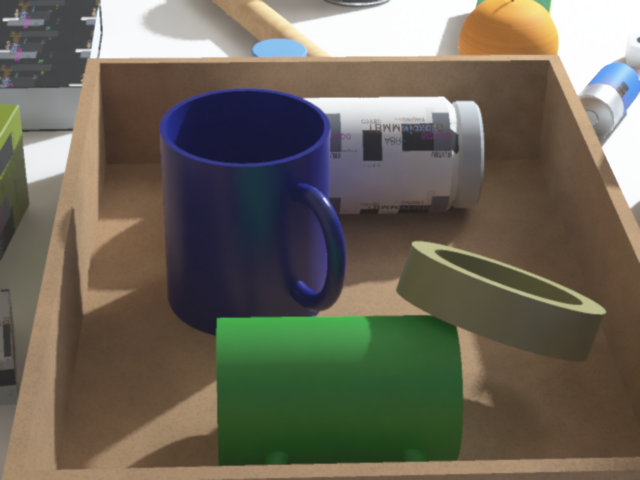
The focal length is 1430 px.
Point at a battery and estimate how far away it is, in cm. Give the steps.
Position in the image: (609, 96)
Edge pixels: (590, 82), (625, 112)
Size in the image = sqrt((625 - 590)^2 + (112 - 82)^2) = 46 px
True size ≈ 3.2 cm
Distance = focal length * true size / size in the image = 1430 * 3.2 / 46 = 99.5 cm
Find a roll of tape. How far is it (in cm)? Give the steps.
Position in the image: (499, 302)
Edge pixels: (404, 267), (595, 336)
Size in the image = sqrt((595 - 404)^2 + (336 - 267)^2) = 203 px
True size ≈ 9.6 cm
Distance = focal length * true size / size in the image = 1430 * 9.6 / 203 = 67.6 cm
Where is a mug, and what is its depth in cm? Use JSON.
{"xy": [249, 210], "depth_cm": 73.1}
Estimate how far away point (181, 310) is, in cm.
78.2
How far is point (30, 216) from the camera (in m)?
0.884
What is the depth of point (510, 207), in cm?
89.7
